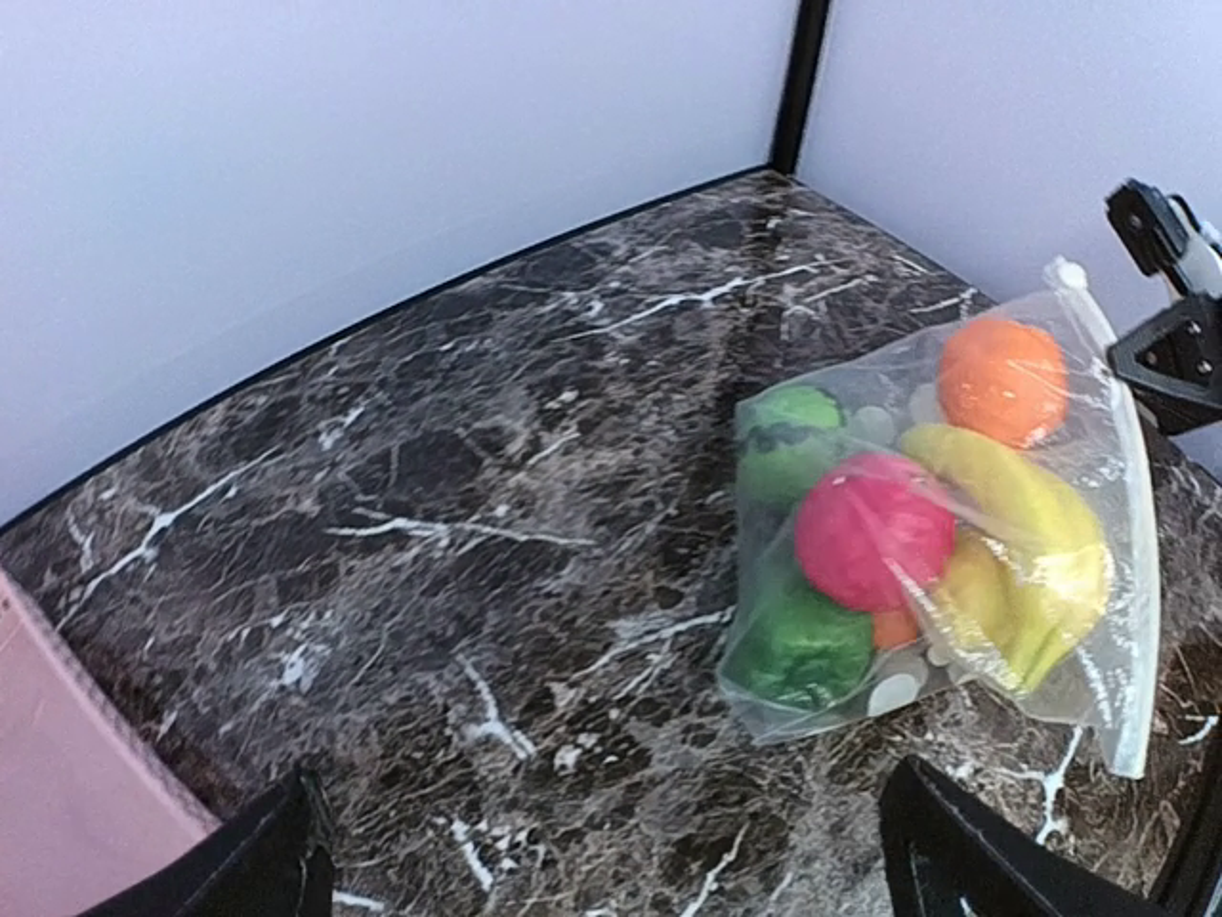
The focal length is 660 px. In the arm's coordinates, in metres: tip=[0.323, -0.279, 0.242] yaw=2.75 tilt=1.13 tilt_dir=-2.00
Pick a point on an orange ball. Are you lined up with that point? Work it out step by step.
Orange ball: at (1003, 367)
Spot straight below the gripper: (577, 889)
Offset right in the picture ≈ 0.203 m
Offset up in the picture ≈ 0.195 m
Picture right, in the arm's axes = (cos(yaw), sin(yaw)) = (cos(2.75), sin(2.75)) = (-0.924, 0.382)
Picture up, in the arm's axes = (-sin(yaw), cos(yaw)) = (-0.382, -0.924)
Move = offset right × picture right + offset up × picture up = 0.203 × (-0.924, 0.382) + 0.195 × (-0.382, -0.924) = (-0.262, -0.103) m
New position = tip + move = (0.323, -0.279) + (-0.262, -0.103) = (0.061, -0.382) m
Distance to move = √((-0.262)² + (-0.103)²) = 0.282 m
Lined up (within 0.02 m)? 0.282 ≥ 0.02, so no
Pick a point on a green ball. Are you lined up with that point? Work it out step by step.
Green ball: at (791, 428)
Spot straight below the gripper: (577, 889)
Offset right in the picture ≈ 0.121 m
Offset up in the picture ≈ 0.235 m
Picture right, in the arm's axes = (cos(yaw), sin(yaw)) = (cos(2.75), sin(2.75)) = (-0.924, 0.382)
Picture up, in the arm's axes = (-sin(yaw), cos(yaw)) = (-0.382, -0.924)
Move = offset right × picture right + offset up × picture up = 0.121 × (-0.924, 0.382) + 0.235 × (-0.382, -0.924) = (-0.202, -0.171) m
New position = tip + move = (0.323, -0.279) + (-0.202, -0.171) = (0.121, -0.450) m
Distance to move = √((-0.202)² + (-0.171)²) = 0.265 m
Lined up (within 0.02 m)? 0.265 ≥ 0.02, so no
